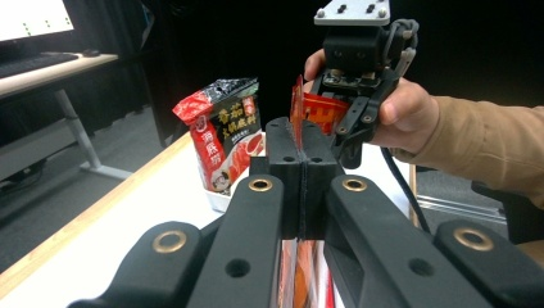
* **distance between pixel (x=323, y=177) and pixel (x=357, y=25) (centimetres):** 17.4
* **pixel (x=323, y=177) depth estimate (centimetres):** 8.3
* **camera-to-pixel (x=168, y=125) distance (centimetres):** 166.9
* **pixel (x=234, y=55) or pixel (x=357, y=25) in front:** pixel (x=357, y=25)
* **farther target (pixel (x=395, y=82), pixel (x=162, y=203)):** pixel (x=162, y=203)
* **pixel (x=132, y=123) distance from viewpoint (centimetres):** 251.6
